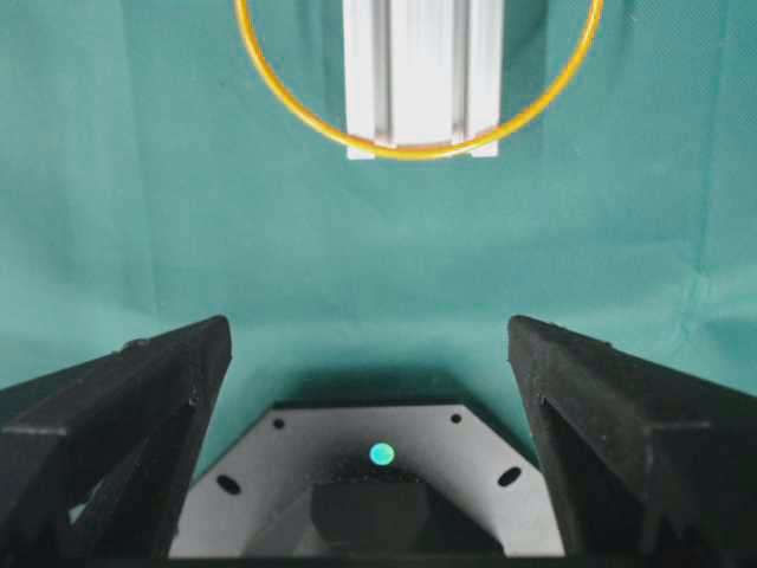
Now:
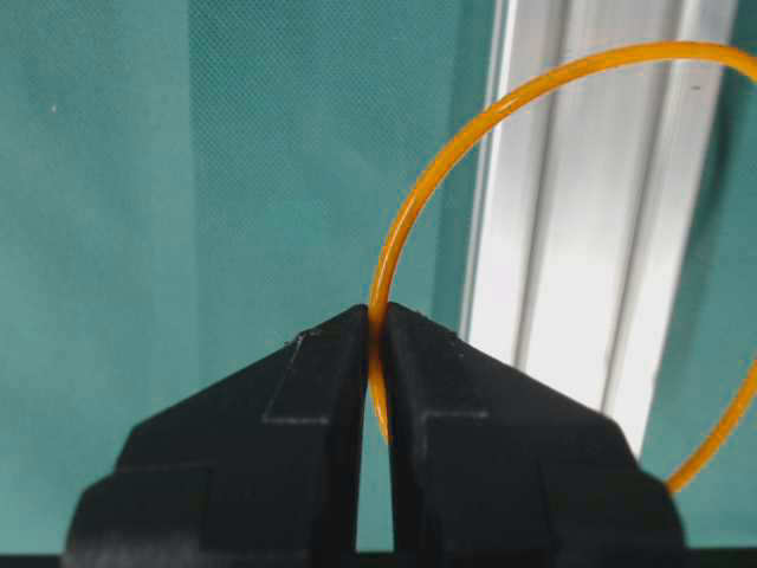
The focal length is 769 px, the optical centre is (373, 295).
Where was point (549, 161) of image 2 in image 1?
out of view
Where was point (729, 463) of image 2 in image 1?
[595, 151]
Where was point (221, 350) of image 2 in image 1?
[146, 78]
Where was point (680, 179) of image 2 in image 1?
out of view
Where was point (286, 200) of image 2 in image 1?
out of view
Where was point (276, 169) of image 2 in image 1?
out of view
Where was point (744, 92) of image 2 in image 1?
out of view
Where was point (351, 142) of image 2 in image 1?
out of view
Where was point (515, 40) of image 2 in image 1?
out of view
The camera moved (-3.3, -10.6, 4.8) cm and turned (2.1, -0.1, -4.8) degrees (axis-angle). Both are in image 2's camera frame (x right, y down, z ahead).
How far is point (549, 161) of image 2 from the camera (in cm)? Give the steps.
Same point in image 1: out of view, so can't triangulate
Estimated depth ≈ 21.8 cm
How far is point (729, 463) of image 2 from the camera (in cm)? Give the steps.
Same point in image 1: (595, 151)
Lens distortion: small
Without the rotation = (595, 151) rotated by (-2.1, 0.1, 4.8) degrees = (605, 199)
Disparity in y = 199 - 463 = -264 px
Pixels from centre = 199 - 295 = -96 px
Depth = (focal length × move down - pixels from centre × move ahead) / disparity = (769 × (-10.6) - (-96) × 4.8) / (-264) = (-8151.4 - (-460.8)) / (-264) = -7690.6 / (-264) = 29.1 cm
